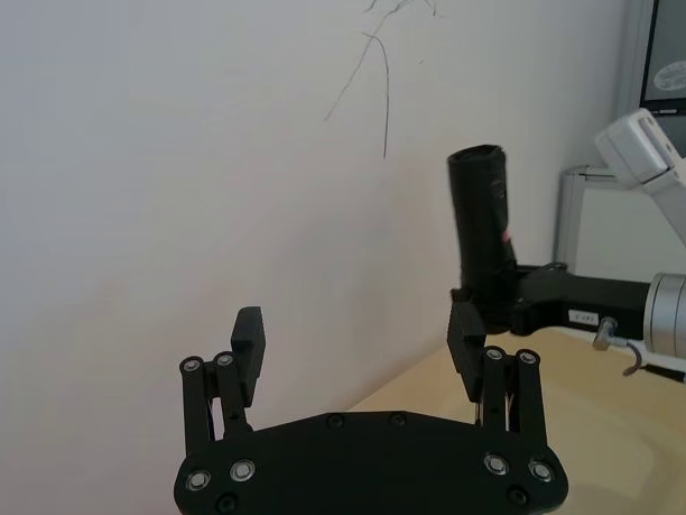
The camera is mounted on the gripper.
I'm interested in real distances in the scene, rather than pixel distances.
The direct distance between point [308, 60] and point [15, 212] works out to 8.1in.
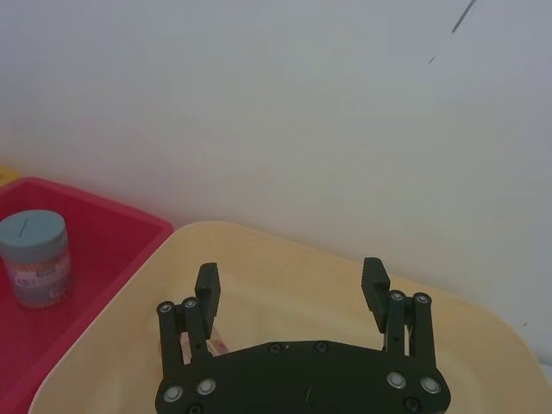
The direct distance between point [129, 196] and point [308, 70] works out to 10.0in.
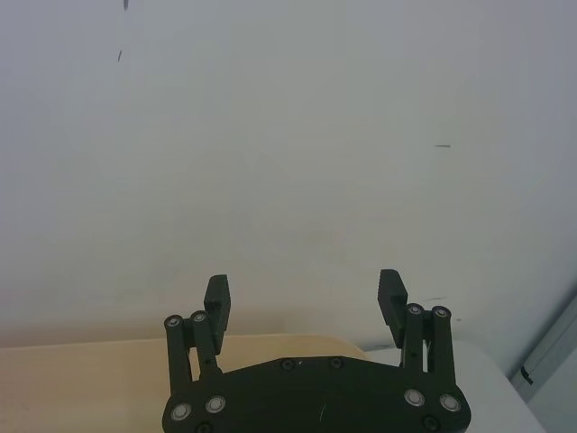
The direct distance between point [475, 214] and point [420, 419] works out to 9.9in.
